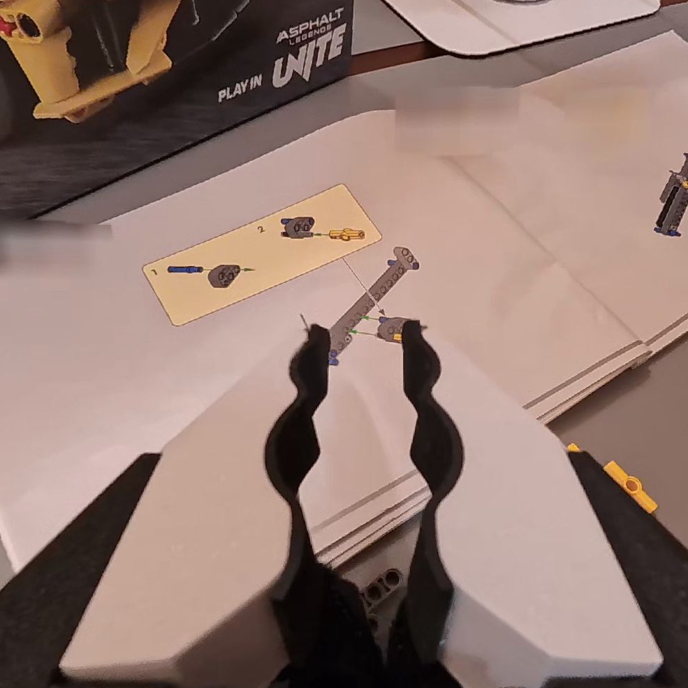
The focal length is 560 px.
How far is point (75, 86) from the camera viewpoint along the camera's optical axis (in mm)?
261

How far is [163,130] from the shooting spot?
304mm

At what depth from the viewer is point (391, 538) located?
0.664 feet

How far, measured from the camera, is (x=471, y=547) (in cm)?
7.5

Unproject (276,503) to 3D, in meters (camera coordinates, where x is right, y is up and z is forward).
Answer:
(-0.010, -0.025, 0.084)

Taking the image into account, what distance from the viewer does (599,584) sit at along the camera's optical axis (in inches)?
2.69

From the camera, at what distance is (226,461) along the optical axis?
0.306 ft

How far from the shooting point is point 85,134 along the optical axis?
27.6 cm

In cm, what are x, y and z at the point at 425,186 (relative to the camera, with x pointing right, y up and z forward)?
(4.4, 7.9, 30.1)

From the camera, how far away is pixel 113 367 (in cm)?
23.6

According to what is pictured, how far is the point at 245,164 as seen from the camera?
1.048 ft
